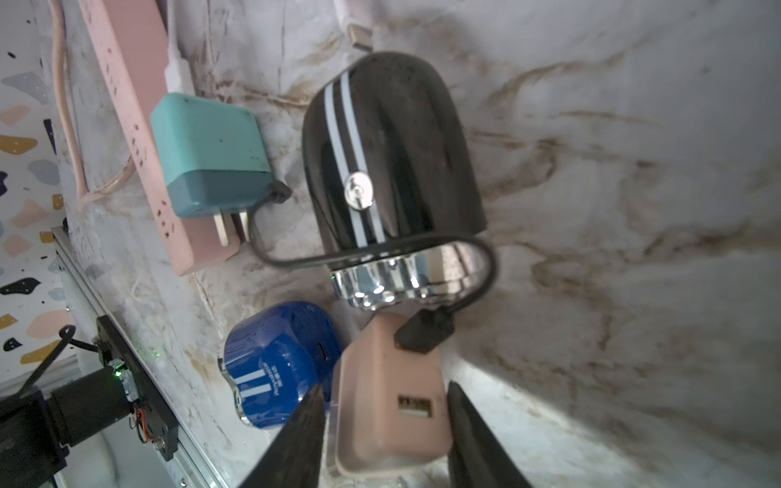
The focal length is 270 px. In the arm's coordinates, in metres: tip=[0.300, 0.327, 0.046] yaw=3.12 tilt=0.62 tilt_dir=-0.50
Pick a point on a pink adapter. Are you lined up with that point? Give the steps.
Pink adapter: at (389, 406)
Where the gripper would land if it went straight down: (386, 398)
Gap right in the picture ≈ 0.012 m
Gap up in the picture ≈ 0.014 m (as if seen from straight overhead; perspective puts the point's pixel below the landing spot)
Picture right, in the arm's axes = (cos(yaw), sin(yaw)) = (cos(3.12), sin(3.12)) = (-1.000, 0.022)
Picture up, in the arm's axes = (-sin(yaw), cos(yaw)) = (-0.022, -1.000)
Move = gap right × picture right + gap up × picture up = 0.012 × (-1.000, 0.022) + 0.014 × (-0.022, -1.000) = (-0.012, -0.014) m
Target = tip + move = (0.300, 0.327) + (-0.012, -0.014) = (0.288, 0.313) m
Length of the move = √((-0.012)² + (-0.014)²) = 0.018 m
Lined up (within 0.02 m)? 0.018 < 0.02, so yes
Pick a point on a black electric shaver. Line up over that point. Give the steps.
Black electric shaver: at (392, 160)
Where the gripper would land if it went straight down: (386, 398)
Gap right in the picture ≈ 0.006 m
Gap up in the picture ≈ 0.074 m
Picture right, in the arm's axes = (cos(yaw), sin(yaw)) = (cos(3.12), sin(3.12)) = (-1.000, 0.022)
Picture up, in the arm's axes = (-sin(yaw), cos(yaw)) = (-0.022, -1.000)
Move = gap right × picture right + gap up × picture up = 0.006 × (-1.000, 0.022) + 0.074 × (-0.022, -1.000) = (-0.008, -0.074) m
Target = tip + move = (0.300, 0.327) + (-0.008, -0.074) = (0.292, 0.253) m
Length of the move = √((-0.008)² + (-0.074)²) = 0.074 m
Lined up already (within 0.02 m)? 0.074 ≥ 0.02, so no
